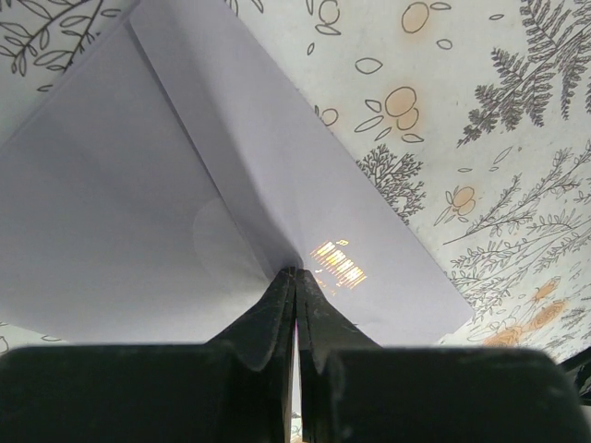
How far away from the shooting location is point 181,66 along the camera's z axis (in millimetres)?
96

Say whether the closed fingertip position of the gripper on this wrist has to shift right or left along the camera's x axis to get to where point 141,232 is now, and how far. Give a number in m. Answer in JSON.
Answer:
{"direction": "left", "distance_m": 0.046}

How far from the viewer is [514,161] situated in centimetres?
16.2

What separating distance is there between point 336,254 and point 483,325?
0.146 m

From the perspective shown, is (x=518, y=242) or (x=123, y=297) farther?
(x=518, y=242)

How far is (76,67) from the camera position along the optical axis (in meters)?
0.089

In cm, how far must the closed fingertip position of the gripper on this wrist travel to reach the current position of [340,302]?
3.4

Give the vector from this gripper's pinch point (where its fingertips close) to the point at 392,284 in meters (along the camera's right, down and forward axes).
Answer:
(0.044, 0.008, 0.031)

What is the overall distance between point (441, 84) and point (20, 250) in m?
0.133

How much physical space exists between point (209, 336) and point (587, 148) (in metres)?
0.184

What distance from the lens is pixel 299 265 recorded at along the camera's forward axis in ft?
0.490

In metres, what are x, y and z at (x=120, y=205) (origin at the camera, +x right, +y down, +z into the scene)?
(-0.049, -0.004, 0.111)

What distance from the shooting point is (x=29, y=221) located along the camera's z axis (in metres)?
0.104

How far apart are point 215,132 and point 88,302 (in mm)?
69

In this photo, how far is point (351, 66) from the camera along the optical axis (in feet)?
0.366

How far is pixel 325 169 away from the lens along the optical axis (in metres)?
0.129

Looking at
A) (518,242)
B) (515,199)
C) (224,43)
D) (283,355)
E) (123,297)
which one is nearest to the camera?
(283,355)

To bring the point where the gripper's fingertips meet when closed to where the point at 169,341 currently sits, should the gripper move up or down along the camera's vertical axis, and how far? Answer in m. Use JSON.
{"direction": "down", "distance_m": 0.025}

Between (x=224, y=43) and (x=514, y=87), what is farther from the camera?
(x=514, y=87)

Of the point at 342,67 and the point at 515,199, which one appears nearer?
the point at 342,67

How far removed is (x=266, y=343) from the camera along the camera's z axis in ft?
0.253

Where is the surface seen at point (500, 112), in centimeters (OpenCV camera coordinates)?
(7.4, -4.0, 14.2)

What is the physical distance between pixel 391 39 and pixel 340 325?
0.261ft

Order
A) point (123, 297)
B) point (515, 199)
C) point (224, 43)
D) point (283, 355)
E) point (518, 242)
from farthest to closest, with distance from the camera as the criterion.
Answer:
point (518, 242), point (515, 199), point (123, 297), point (224, 43), point (283, 355)

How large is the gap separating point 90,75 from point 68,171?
0.026 meters

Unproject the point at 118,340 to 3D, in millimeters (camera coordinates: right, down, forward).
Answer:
(-63, 42, 140)

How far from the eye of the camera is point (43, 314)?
0.123 meters
